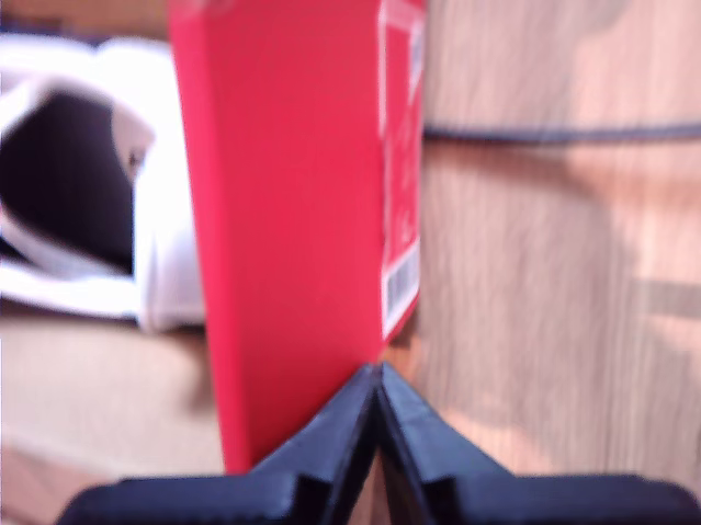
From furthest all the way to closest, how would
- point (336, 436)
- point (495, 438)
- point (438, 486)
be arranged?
1. point (495, 438)
2. point (336, 436)
3. point (438, 486)

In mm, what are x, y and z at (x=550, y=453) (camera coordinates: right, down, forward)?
(75, 72, 185)

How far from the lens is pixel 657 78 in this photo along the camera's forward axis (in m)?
0.144

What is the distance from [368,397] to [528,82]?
0.114m

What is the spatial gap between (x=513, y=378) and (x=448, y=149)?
0.290ft

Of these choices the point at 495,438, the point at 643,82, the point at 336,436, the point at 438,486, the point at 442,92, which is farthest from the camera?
the point at 495,438

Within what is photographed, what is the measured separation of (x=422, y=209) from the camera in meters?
0.184

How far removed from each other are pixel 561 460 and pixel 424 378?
0.192 feet

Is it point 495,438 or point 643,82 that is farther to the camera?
point 495,438

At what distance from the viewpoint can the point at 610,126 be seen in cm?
15.2

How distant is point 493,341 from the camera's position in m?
0.184

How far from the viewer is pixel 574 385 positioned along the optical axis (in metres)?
0.175

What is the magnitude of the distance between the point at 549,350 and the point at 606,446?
4.0 cm

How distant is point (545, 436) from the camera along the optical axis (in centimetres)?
18.4

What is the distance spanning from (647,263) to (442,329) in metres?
0.073

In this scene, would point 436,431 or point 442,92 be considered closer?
point 436,431

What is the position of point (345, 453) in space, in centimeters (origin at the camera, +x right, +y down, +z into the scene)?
(-0.1, 3.3, 8.5)

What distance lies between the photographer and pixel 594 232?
16.1 cm

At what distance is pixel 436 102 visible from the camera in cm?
17.3

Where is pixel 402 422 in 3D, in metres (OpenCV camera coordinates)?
(0.010, 0.031, 0.096)

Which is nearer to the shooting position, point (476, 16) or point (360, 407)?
point (360, 407)

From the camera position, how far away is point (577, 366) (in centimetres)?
17.3

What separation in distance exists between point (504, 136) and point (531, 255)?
1.65 inches
